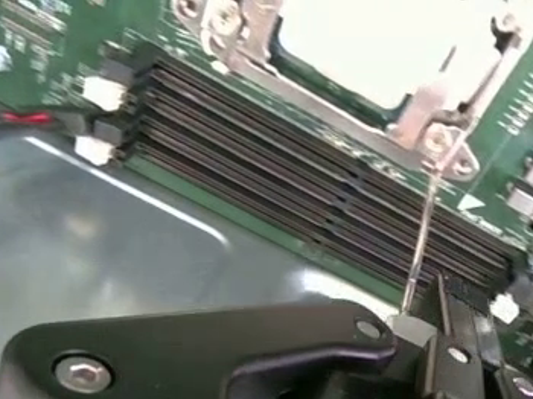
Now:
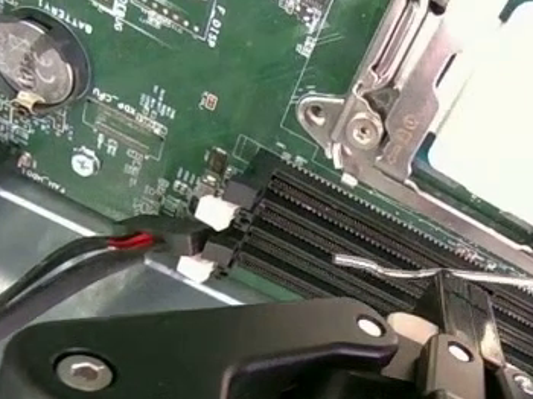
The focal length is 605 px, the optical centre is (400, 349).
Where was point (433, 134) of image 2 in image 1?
[281, 17]
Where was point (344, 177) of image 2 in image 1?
[216, 65]
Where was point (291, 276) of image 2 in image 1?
[185, 166]
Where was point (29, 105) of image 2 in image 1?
out of view
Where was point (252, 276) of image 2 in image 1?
[152, 167]
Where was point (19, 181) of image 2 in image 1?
out of view
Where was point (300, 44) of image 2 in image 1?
out of view
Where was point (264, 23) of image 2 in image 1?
out of view
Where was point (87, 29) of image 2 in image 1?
out of view
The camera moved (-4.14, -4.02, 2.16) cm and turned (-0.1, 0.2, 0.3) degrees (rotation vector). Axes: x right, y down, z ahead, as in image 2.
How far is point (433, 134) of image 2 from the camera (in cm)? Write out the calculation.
In image 1: (281, 17)
Lens distortion: small
Corrected for the turn = (281, 17) rotated by (0.1, -0.2, -0.3) degrees = (277, 16)
Parallax in x = 277 - 433 = -156 px
Pixels from centre = 277 - 400 = -123 px
Depth = (focal length × move right - pixels from centre × move ahead) / parallax = (605 × (-4.14) - (-123) × 2.16) / (-156) = (-2504.7 - (-265.68)) / (-156) = -2239.02 / (-156) = 14.4 cm
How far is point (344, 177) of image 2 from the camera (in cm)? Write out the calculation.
In image 1: (216, 65)
Lens distortion: small
Corrected for the turn = (216, 65) rotated by (0.1, -0.2, -0.3) degrees = (212, 64)
Parallax in x = 212 - 344 = -132 px
Pixels from centre = 212 - 400 = -188 px
Depth = (focal length × move right - pixels from centre × move ahead) / parallax = (605 × (-4.14) - (-188) × 2.16) / (-132) = (-2504.7 - (-406.08)) / (-132) = -2098.62 / (-132) = 15.9 cm
